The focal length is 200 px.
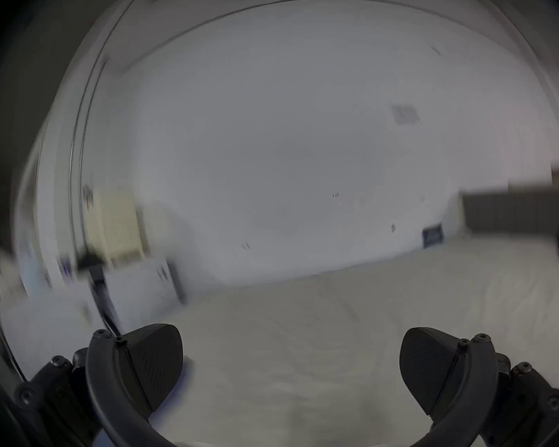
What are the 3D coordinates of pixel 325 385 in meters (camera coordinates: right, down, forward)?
(0.092, 0.346, 0.314)

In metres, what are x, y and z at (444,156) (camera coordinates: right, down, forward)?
(1.193, -0.507, 1.035)

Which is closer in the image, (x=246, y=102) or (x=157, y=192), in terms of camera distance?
(x=246, y=102)

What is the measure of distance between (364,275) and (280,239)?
22.60 inches

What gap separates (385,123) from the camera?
1.109 m

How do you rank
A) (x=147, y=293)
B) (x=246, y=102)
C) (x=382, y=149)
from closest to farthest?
(x=147, y=293) → (x=382, y=149) → (x=246, y=102)

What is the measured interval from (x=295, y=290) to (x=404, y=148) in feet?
3.808

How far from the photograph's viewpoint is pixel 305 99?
1191 millimetres

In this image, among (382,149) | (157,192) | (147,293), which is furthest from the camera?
(157,192)

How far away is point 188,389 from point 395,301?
705 millimetres

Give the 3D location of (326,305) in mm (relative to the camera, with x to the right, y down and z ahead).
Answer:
(179, 317, 695)

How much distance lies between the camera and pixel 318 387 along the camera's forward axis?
1.034ft

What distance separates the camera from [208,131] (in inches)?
51.93

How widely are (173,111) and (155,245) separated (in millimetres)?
1154

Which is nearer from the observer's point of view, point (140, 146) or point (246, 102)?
point (246, 102)

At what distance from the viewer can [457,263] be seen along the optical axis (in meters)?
0.665

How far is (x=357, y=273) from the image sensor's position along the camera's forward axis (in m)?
0.973

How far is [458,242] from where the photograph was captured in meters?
0.969

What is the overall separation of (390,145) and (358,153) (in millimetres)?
247

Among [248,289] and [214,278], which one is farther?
[214,278]

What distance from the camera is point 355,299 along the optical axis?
2.253 ft

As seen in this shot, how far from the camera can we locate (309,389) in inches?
12.36

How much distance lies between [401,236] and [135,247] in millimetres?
1887
